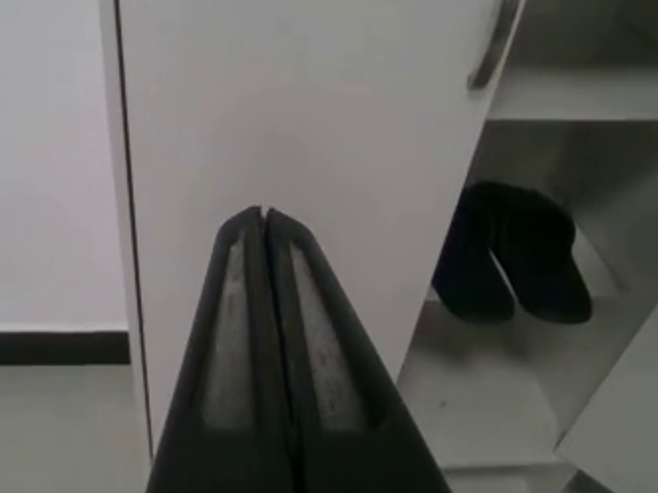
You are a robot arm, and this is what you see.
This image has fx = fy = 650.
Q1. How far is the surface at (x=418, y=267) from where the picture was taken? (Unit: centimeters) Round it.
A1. I'd estimate 55 centimeters.

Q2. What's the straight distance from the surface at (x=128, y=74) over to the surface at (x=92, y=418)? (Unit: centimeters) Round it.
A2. roughly 65 centimeters

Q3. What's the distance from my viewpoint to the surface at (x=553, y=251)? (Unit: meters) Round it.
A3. The surface at (x=553, y=251) sits about 0.73 meters away.

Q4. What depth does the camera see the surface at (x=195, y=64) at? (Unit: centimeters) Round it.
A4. Close to 39 centimeters.

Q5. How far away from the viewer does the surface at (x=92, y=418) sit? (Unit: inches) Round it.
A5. It's 35 inches away.

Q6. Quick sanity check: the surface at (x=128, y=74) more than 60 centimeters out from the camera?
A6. No.

